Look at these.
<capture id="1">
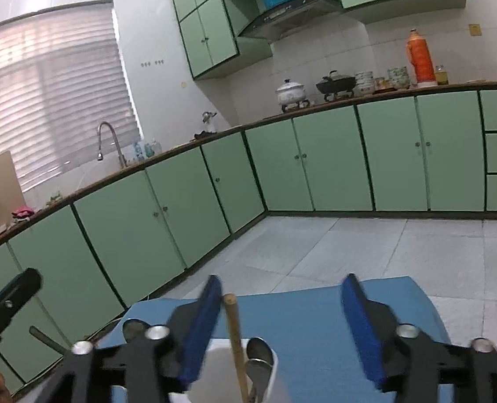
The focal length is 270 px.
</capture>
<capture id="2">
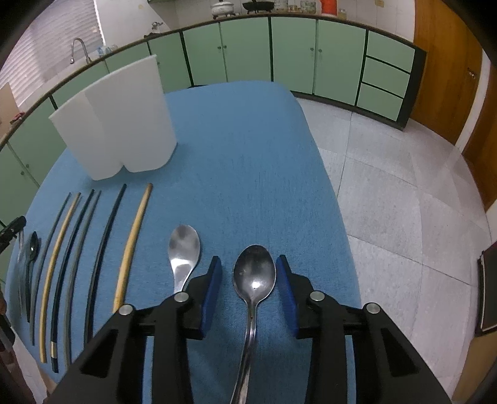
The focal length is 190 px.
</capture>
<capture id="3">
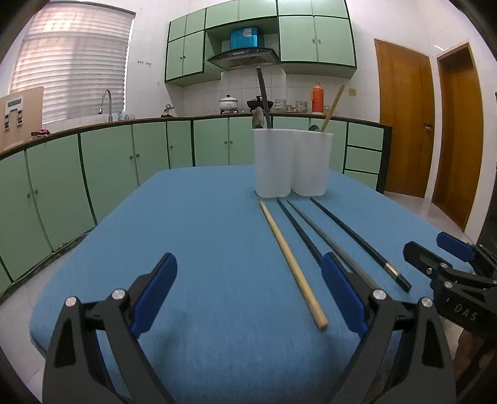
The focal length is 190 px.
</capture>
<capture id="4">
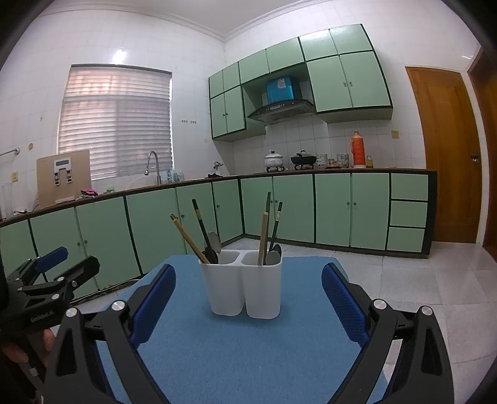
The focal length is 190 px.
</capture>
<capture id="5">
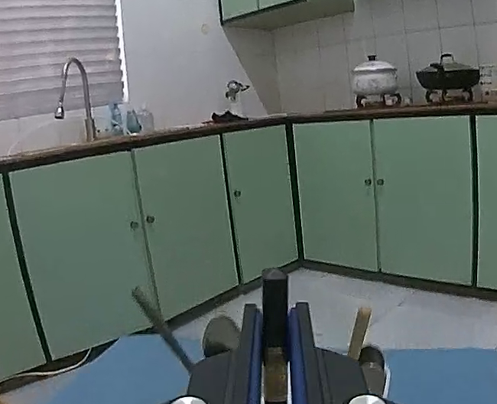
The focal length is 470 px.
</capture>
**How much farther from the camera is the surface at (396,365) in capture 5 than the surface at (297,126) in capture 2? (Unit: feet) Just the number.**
1.1

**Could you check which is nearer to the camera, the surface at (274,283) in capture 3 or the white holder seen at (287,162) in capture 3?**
surface at (274,283) in capture 3

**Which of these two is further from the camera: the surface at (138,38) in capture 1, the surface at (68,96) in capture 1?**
surface at (138,38) in capture 1

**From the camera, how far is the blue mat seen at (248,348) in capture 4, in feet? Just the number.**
0.8

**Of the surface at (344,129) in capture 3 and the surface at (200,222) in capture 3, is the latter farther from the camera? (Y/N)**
N

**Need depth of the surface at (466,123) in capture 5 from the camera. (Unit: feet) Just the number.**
5.4

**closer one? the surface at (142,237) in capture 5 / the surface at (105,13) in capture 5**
surface at (142,237) in capture 5

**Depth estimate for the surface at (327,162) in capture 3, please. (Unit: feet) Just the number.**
1.1

